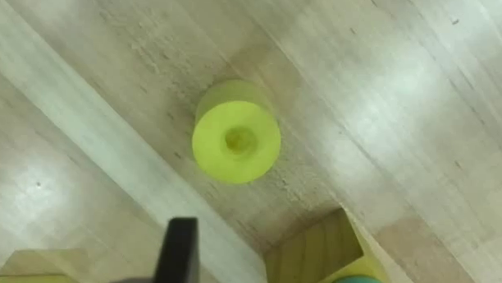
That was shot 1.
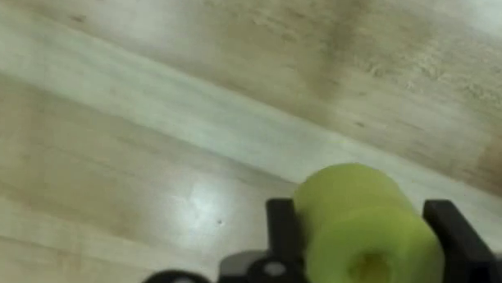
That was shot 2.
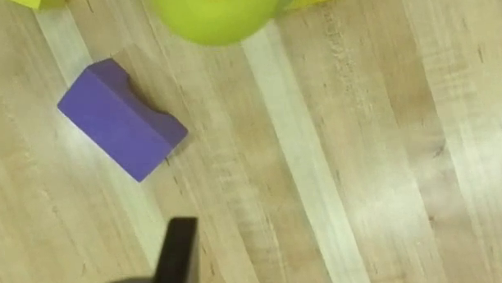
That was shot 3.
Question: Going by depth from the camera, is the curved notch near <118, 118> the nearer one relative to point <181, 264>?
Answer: no

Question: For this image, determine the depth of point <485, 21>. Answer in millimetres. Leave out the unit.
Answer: 372

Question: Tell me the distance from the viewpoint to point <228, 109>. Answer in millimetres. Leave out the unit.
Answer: 420

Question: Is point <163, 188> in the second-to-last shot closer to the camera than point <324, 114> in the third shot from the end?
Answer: yes

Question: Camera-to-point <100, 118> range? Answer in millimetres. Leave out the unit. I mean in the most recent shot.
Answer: 395

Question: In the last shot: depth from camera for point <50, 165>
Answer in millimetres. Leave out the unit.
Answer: 460

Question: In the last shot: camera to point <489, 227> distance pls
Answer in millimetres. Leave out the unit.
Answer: 406

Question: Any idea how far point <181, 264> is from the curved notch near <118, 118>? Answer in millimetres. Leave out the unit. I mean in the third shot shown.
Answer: 278

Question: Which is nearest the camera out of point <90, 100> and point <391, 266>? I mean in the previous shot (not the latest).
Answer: point <391, 266>

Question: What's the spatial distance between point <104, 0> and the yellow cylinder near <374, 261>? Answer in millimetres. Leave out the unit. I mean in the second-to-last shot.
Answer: 134

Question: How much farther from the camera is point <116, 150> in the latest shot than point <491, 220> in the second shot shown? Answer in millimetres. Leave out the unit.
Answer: 148

